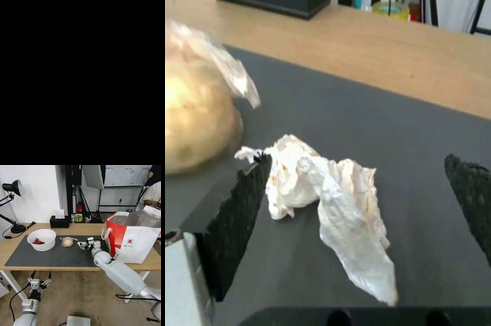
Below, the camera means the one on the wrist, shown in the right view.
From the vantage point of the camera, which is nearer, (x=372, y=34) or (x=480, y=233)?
(x=480, y=233)

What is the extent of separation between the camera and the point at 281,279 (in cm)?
13.3

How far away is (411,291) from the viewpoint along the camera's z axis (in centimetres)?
13.1

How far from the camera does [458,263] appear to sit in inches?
5.48

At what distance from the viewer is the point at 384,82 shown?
0.285 m

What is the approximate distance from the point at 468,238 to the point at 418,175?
53 mm

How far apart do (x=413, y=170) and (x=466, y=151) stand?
0.208 feet

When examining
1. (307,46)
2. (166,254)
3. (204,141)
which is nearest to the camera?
(166,254)

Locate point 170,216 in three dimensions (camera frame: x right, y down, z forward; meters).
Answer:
(-0.106, 0.027, 0.154)

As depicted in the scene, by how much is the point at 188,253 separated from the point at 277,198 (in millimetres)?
78

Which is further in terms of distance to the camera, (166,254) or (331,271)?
(331,271)

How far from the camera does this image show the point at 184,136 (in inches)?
6.39

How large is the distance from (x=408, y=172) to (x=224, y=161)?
15.5 centimetres

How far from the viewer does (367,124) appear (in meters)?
0.226

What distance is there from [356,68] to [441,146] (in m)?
0.147

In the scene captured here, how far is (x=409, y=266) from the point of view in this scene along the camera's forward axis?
13.9 cm

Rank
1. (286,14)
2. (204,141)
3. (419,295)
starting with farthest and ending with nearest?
(286,14) → (204,141) → (419,295)

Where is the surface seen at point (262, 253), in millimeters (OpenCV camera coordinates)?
(-41, 43, 143)

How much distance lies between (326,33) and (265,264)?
0.327 meters

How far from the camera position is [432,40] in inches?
15.40

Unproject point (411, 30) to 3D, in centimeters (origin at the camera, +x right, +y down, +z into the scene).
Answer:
(16.0, -19.1, 41.3)

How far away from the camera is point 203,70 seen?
0.534ft

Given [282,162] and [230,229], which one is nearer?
[230,229]
